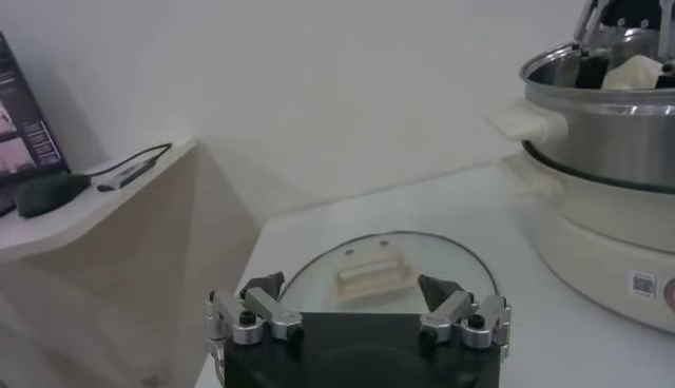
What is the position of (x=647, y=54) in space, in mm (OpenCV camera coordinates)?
(321, -147, 358)

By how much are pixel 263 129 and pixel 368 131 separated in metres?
0.198

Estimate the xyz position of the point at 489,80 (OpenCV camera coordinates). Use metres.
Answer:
(0.259, -0.197, 0.592)

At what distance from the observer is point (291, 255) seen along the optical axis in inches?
22.77

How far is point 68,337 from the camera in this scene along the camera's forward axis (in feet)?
3.059

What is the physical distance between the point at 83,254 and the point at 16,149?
290 mm

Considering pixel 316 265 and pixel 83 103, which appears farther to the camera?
pixel 83 103

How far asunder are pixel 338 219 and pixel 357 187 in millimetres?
91

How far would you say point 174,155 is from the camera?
0.585 m

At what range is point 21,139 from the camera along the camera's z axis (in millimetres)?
610

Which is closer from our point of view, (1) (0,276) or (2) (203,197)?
(2) (203,197)

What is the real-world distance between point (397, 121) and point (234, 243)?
0.437 meters

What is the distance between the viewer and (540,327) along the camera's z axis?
34.3 centimetres

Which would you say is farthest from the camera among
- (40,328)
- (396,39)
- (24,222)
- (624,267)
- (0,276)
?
(40,328)

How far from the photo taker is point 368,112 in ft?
2.060

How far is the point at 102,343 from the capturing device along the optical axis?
3.077ft

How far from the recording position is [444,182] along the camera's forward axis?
64.4 centimetres

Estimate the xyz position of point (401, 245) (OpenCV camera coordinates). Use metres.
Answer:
(0.092, 0.074, 0.516)

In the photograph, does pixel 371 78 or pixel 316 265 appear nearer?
pixel 316 265

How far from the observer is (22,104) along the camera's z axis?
596mm

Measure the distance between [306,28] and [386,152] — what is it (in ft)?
0.843

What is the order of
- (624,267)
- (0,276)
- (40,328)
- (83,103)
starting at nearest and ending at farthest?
(624,267), (83,103), (0,276), (40,328)

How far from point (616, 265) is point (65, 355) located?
127.3 centimetres
